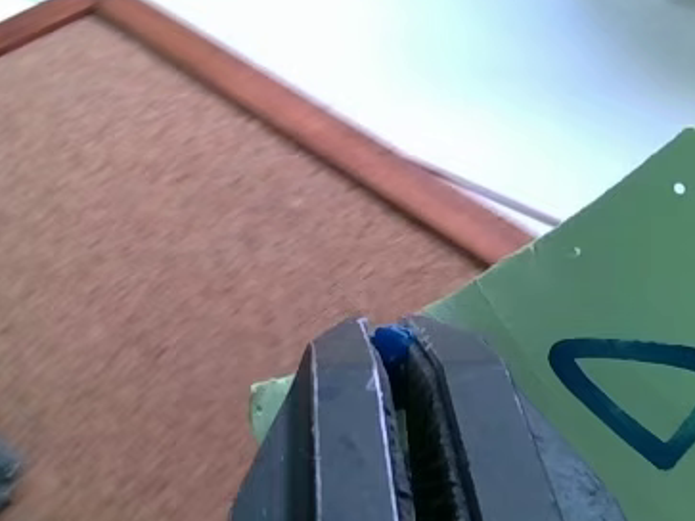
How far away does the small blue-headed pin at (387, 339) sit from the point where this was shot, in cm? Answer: 10.0 centimetres
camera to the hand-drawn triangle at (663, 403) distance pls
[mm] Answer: 106 millimetres
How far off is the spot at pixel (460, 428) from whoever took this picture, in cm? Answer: 7.0 centimetres
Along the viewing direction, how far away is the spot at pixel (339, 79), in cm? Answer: 28.5 centimetres
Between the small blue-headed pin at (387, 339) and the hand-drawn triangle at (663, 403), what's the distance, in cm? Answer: 4.0 centimetres
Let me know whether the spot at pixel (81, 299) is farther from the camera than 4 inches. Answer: yes
